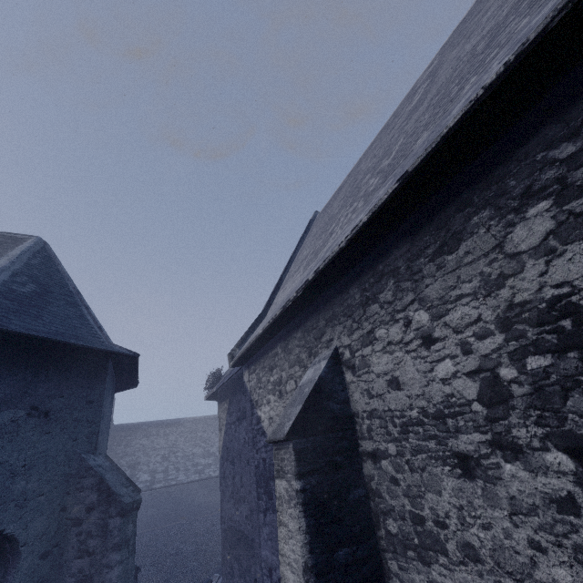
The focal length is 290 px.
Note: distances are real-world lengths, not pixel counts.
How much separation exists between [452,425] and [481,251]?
1.64 m

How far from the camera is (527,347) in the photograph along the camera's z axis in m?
2.26

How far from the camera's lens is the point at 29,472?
5.47 m

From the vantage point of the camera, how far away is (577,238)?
2.05 metres

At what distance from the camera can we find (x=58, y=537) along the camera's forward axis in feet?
18.2

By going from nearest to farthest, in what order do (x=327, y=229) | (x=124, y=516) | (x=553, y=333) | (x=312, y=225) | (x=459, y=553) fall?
(x=553, y=333) < (x=459, y=553) < (x=124, y=516) < (x=327, y=229) < (x=312, y=225)

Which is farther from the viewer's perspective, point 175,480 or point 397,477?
point 175,480

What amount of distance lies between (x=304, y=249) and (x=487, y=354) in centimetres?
810

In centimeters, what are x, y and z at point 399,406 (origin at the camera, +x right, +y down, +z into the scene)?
(123, 132, 333)

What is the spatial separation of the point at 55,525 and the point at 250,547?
221 inches

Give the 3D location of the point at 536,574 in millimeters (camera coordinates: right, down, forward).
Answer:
(1767, 2035, 2098)

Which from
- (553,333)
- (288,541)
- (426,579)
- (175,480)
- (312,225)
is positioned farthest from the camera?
(175,480)

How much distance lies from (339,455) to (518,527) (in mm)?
1903

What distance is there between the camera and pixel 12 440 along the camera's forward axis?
17.7 feet

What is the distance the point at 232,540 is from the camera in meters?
10.1

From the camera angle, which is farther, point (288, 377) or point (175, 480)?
point (175, 480)

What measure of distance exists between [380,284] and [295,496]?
2695mm

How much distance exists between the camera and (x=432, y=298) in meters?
3.06

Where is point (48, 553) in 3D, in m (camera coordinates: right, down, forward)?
(-4.46, 4.82, 5.36)

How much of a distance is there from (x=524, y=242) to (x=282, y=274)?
8.67 metres

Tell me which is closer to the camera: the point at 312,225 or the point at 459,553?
the point at 459,553

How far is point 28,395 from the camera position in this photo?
582 centimetres

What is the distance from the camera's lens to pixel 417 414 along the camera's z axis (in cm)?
310
